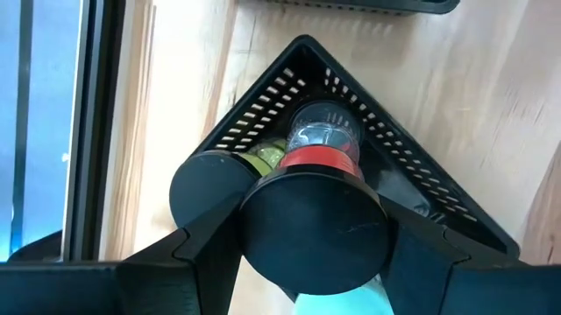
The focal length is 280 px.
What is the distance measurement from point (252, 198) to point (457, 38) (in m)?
0.165

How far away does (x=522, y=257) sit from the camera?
0.176 metres

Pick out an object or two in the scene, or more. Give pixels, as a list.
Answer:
- red cap (317, 157)

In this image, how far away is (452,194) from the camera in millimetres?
151

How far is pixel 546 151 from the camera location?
0.539 feet

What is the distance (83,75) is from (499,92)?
0.289 m

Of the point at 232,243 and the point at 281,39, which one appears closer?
the point at 232,243

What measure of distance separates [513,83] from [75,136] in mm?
312

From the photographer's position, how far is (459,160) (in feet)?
0.580

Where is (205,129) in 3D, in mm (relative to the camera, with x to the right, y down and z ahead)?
(-59, -25, 219)

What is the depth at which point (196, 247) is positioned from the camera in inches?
2.54

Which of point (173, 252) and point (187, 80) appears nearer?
point (173, 252)

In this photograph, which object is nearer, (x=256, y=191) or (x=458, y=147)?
(x=256, y=191)

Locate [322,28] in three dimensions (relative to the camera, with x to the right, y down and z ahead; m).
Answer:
(0.026, -0.088, 0.186)

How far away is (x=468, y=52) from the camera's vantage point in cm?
16.7

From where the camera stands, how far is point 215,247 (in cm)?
7.0

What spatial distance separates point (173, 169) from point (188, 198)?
0.399 feet

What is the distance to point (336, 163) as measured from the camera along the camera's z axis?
9.0cm
